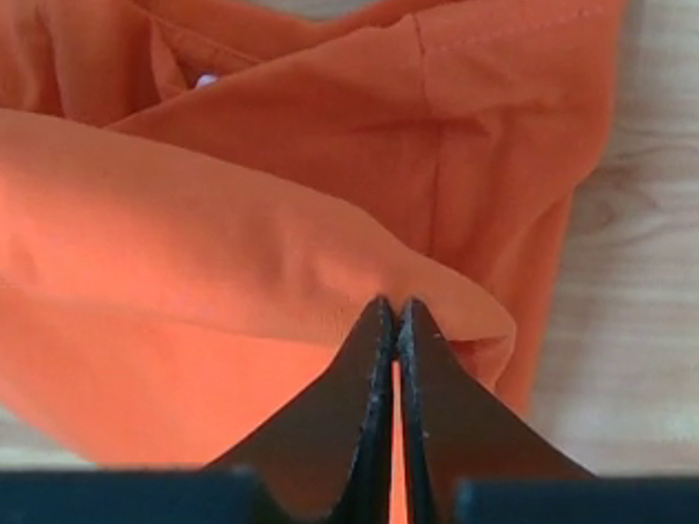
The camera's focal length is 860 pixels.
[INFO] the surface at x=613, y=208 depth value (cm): 26.1
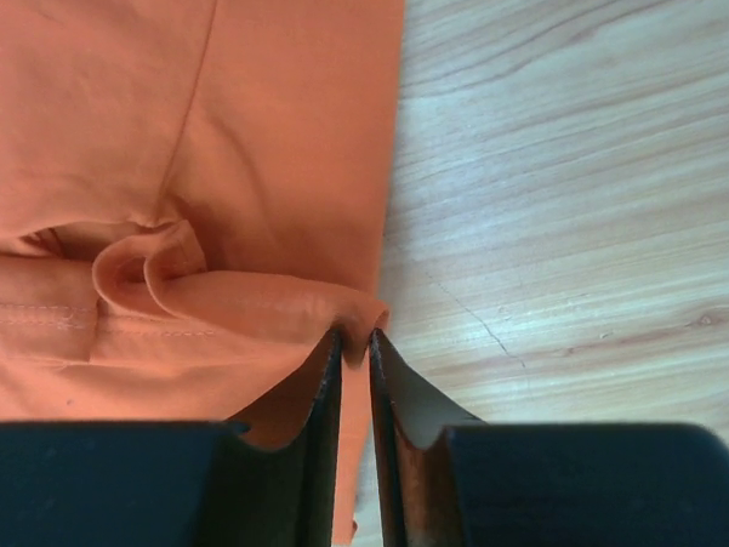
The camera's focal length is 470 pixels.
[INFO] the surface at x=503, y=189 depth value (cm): 16.6
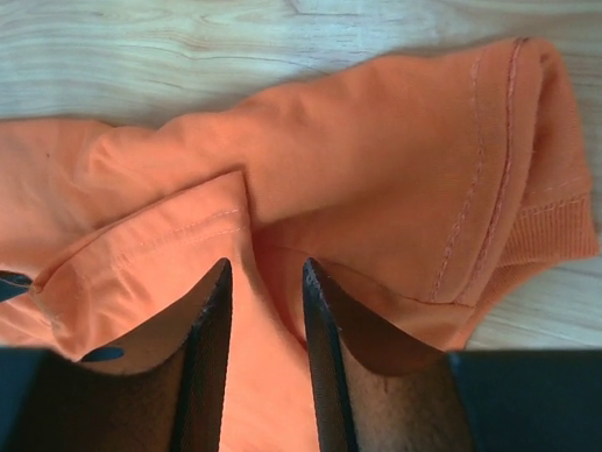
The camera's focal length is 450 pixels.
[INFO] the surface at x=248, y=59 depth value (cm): 13.9
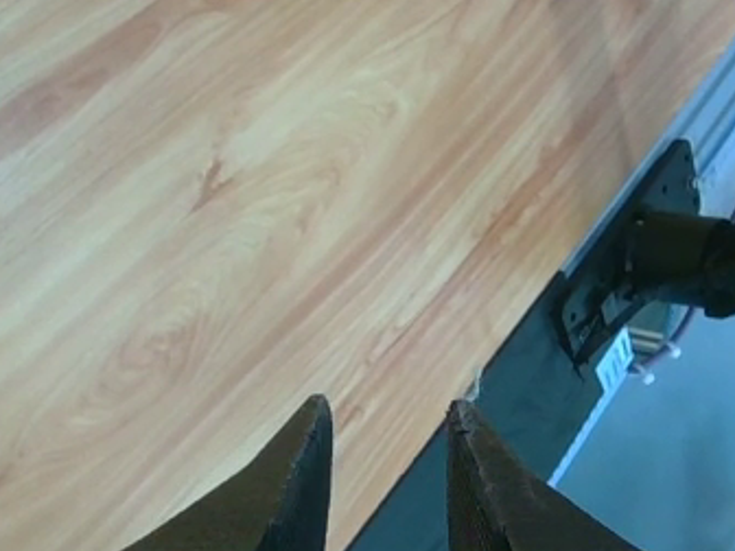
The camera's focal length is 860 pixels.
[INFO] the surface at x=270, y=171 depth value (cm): 36.8
